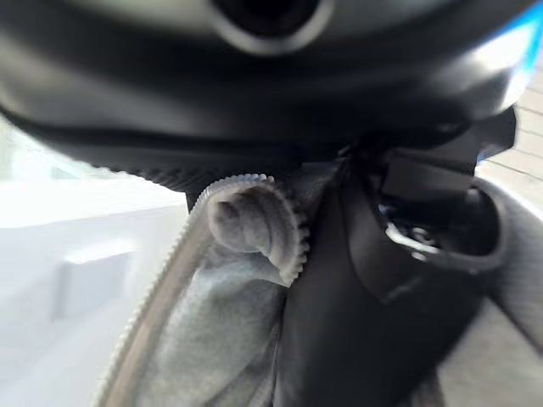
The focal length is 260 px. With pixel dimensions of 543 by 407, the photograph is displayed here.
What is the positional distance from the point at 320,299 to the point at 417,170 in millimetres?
43

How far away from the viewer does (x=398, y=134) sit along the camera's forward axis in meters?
0.063

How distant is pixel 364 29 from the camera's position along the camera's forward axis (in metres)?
0.047

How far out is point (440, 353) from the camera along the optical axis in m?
0.064

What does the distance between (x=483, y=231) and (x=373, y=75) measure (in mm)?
45

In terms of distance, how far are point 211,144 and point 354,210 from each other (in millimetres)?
39

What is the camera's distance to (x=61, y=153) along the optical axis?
63 mm

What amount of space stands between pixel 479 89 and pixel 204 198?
72 millimetres

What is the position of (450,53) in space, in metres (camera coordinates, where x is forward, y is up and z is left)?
(0.050, 0.031, -0.032)

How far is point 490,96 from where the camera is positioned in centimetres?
5.8

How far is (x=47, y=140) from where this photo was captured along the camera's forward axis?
0.060 m

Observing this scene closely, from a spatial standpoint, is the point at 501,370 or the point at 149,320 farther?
the point at 149,320

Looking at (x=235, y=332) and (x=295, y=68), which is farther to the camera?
(x=235, y=332)

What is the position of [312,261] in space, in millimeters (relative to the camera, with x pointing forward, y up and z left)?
(74, -14, -8)

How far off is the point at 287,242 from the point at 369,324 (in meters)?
0.030

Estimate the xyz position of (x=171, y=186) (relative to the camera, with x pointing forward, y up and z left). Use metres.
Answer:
(0.077, 0.008, 0.034)

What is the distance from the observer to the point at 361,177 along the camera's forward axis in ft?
0.211

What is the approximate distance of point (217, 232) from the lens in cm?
7.3

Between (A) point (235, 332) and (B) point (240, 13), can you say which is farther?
(A) point (235, 332)

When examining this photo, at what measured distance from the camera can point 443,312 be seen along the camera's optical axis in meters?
0.059
